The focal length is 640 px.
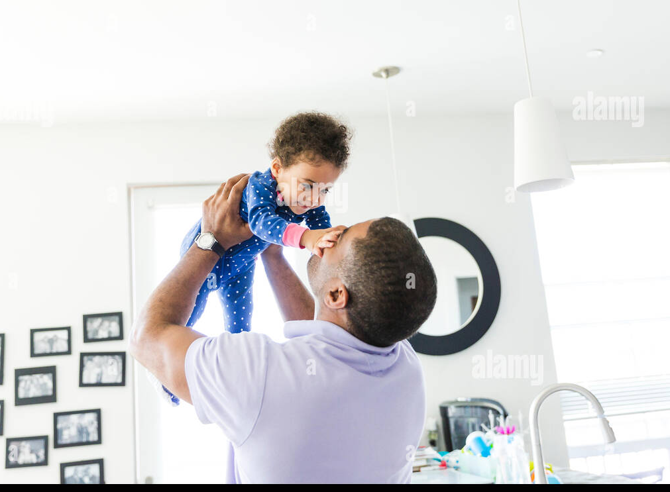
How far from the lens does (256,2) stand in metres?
2.35

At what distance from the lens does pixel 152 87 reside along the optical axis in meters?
3.03

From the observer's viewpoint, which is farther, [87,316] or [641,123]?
[641,123]

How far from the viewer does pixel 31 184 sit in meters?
3.34

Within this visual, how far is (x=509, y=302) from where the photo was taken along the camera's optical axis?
3.76m

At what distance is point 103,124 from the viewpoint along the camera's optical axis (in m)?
3.45

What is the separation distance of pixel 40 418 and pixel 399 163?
2.34m

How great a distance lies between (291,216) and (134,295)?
2.16m

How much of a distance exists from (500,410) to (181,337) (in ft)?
9.43

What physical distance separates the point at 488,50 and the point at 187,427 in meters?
2.37

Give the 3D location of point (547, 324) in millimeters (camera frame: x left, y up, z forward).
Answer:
(-1228, -451, 3775)

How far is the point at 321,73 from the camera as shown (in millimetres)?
3054

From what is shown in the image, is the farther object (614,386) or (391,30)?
(614,386)

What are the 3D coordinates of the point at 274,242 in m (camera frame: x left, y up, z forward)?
(0.12, 0.01, 1.22)

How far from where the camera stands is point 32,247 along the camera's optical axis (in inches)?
130

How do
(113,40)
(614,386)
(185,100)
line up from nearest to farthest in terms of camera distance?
(113,40)
(185,100)
(614,386)

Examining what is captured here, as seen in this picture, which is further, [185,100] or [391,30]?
[185,100]

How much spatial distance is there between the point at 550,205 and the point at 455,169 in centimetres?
70

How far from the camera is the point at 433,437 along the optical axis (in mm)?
3406

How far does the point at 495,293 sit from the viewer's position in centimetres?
373

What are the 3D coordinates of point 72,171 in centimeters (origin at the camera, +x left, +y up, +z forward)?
(141, 40, 338)

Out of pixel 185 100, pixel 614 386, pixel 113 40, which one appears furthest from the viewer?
pixel 614 386

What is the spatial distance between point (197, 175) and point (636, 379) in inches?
112
